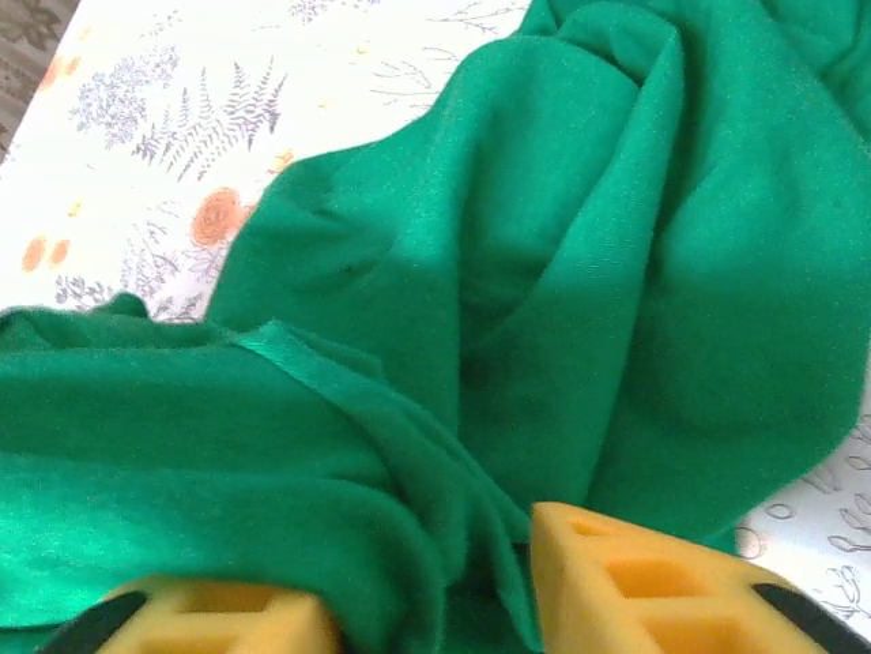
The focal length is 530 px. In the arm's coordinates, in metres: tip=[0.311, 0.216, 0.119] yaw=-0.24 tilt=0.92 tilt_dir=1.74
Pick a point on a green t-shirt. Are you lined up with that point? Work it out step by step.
Green t-shirt: pixel (585, 289)
Spot straight below the gripper: (446, 529)
Gap right in the picture ≈ 0.021 m
Gap up in the picture ≈ 0.061 m
Picture right, in the arm's axes = (cos(yaw), sin(yaw)) = (cos(-0.24), sin(-0.24)) = (0.971, -0.238)
Picture up, in the arm's axes = (-sin(yaw), cos(yaw)) = (0.238, 0.971)
Move = gap right × picture right + gap up × picture up = 0.021 × (0.971, -0.238) + 0.061 × (0.238, 0.971) = (0.035, 0.054) m
Goal = tip + move = (0.311, 0.216) + (0.035, 0.054) = (0.346, 0.270) m
Length of the move = √(0.035² + 0.054²) = 0.064 m
Lined up (within 0.02 m)? 0.064 ≥ 0.02, so no
